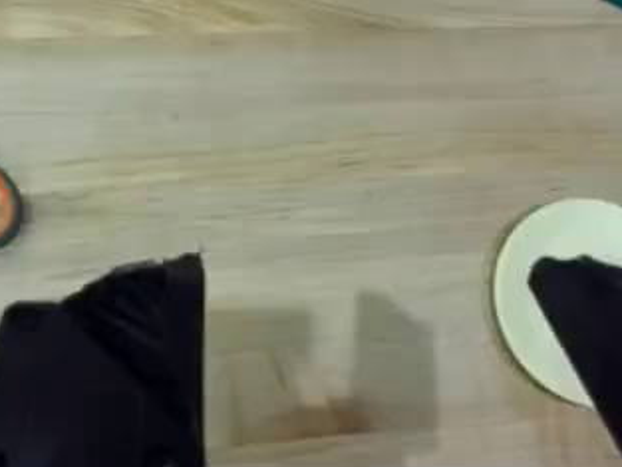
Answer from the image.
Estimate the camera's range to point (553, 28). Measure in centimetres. 46.7 cm.
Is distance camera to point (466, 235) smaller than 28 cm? No.
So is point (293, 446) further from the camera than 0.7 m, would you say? No.
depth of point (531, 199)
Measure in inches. 17.2 in.
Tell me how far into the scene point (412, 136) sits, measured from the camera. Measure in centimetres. 42.9 cm.
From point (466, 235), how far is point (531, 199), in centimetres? 4.6 cm.
